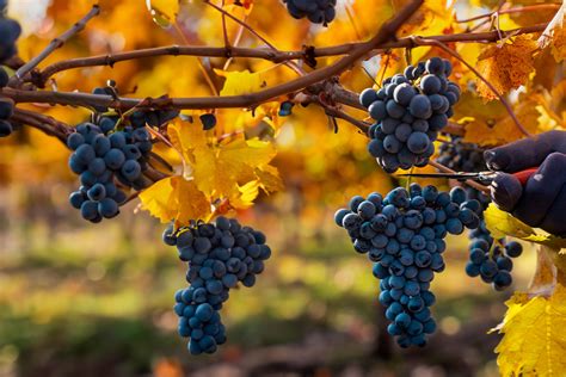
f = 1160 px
- estimated depth of the pruning shears (m): 1.1
- point-to-point distance point column 166, row 204–the grapevine branch at column 265, row 53 (m): 0.2
- distance from camera to the blue grape cluster at column 407, row 248 (m): 1.2
- the grapevine branch at column 265, row 53 camera range (m): 1.2
- camera depth of point column 379, row 135 (m): 1.1
